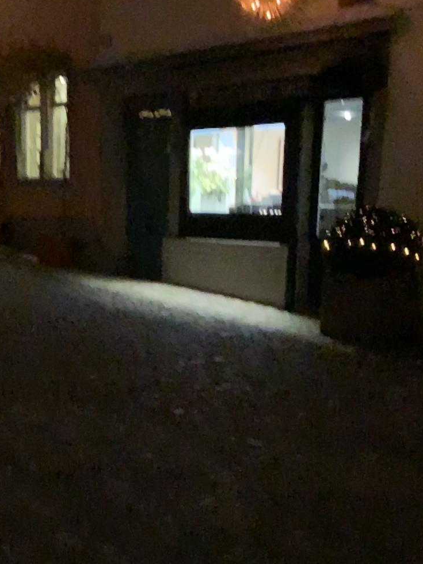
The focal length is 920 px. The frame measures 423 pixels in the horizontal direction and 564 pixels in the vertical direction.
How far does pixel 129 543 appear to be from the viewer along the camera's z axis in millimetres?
3440

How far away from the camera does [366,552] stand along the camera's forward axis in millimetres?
3505

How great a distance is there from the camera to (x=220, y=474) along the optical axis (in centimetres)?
428

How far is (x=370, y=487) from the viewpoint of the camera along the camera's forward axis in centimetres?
421

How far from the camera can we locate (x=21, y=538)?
11.2 ft

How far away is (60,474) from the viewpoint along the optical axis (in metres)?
4.17
